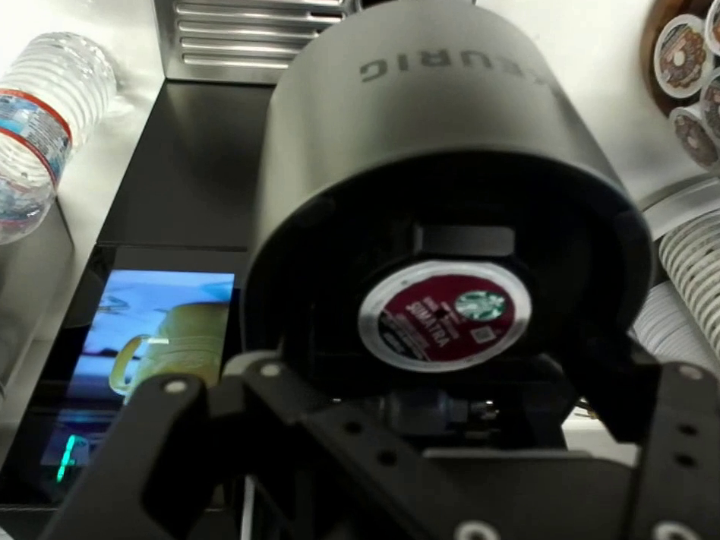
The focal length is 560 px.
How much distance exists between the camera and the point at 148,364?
21.5 centimetres

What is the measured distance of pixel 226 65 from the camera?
36.0 cm

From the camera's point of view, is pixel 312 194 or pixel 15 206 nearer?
pixel 312 194

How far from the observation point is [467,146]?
0.128 metres

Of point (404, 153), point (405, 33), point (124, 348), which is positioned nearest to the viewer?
point (404, 153)

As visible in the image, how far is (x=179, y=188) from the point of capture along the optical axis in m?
0.290

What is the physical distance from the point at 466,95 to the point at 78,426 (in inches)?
6.68

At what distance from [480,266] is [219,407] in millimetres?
78

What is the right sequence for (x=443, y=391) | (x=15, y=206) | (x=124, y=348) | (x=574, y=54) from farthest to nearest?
1. (x=574, y=54)
2. (x=15, y=206)
3. (x=124, y=348)
4. (x=443, y=391)

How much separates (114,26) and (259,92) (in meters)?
0.115

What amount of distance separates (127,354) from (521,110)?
169mm

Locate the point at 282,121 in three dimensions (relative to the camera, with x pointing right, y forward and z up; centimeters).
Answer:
(-2.5, 17.6, 4.7)

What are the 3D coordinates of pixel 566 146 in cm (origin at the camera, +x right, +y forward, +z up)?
(5.0, 13.7, 3.0)

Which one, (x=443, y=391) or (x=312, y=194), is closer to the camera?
(x=312, y=194)

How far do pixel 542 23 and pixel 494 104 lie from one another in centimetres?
30.4

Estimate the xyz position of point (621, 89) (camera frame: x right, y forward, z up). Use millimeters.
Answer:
(201, 439, 139)

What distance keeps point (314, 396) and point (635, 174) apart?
0.477 m

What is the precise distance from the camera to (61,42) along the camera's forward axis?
0.366 m

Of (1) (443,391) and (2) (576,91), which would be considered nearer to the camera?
(1) (443,391)

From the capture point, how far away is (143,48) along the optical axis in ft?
1.281

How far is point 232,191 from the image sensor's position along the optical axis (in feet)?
0.964

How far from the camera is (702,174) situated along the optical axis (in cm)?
50.3

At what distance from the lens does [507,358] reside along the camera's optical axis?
0.193 meters
